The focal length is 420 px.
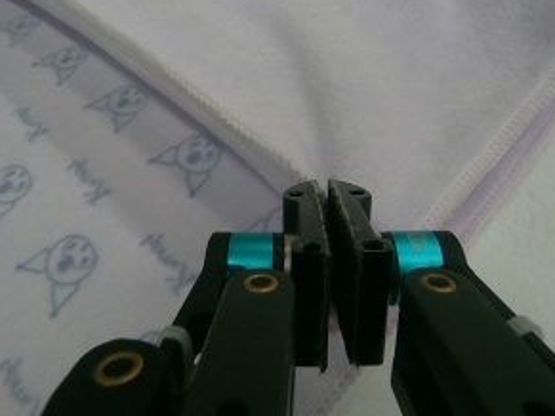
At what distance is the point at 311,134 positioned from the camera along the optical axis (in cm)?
16.2

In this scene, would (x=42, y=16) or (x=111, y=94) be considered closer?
(x=111, y=94)

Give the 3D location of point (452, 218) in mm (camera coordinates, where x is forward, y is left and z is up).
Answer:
(131, -56, -3)

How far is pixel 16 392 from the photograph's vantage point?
130 millimetres

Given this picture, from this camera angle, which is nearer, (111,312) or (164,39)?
(111,312)

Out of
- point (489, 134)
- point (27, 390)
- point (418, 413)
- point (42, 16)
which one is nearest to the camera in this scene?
point (418, 413)

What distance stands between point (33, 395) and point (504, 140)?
180 mm

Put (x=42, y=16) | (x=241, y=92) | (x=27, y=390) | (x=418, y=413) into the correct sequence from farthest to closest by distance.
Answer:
(x=42, y=16) → (x=241, y=92) → (x=27, y=390) → (x=418, y=413)

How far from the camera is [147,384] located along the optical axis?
53mm

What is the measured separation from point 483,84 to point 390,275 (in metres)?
0.127

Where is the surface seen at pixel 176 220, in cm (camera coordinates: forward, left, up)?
(15.2, 3.7, -0.4)

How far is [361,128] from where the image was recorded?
0.160 meters

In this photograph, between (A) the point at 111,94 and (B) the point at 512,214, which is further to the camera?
(A) the point at 111,94

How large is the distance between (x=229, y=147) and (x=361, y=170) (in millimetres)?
54

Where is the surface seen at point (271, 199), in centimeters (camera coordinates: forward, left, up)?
(14.8, 0.2, 0.3)

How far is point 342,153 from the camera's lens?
0.499ft

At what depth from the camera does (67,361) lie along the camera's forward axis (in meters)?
0.133

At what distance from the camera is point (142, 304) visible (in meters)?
0.128

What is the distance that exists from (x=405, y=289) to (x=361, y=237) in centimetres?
1.5

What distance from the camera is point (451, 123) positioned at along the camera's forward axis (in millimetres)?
159

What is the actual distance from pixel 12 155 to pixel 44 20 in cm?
8.1

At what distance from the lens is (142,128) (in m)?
0.179

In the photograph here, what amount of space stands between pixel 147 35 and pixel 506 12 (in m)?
0.165
